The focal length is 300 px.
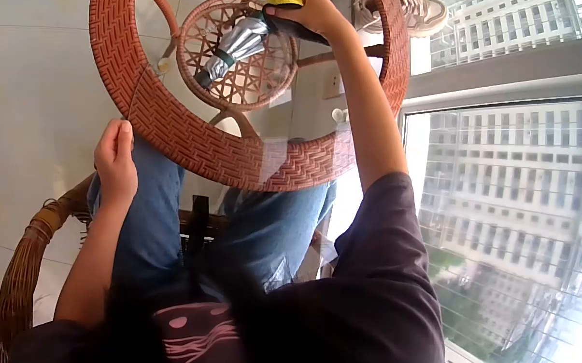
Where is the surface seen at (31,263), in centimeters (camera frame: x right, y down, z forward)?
(-32.2, 12.1, 26.3)

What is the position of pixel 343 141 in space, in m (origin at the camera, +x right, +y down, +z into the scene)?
(0.084, -0.061, 0.463)

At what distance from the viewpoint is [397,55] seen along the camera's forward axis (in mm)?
493

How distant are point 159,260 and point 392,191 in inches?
14.05

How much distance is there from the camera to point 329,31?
35.5 centimetres

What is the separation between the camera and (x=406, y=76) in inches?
19.93

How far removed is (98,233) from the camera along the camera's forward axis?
0.305 metres

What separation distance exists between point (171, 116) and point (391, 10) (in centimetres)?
44.6

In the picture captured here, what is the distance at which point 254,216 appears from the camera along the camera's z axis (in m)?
0.512

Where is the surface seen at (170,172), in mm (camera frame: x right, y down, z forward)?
(-177, -12, 414)

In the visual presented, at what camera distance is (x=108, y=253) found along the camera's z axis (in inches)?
12.05

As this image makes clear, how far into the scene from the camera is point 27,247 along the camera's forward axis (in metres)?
0.268

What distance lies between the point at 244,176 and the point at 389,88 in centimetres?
29.8

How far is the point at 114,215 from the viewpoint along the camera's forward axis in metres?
0.317

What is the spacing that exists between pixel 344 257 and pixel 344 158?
0.197 meters

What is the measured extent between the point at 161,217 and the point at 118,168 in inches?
4.82

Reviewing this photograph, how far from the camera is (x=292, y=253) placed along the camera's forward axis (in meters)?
0.494
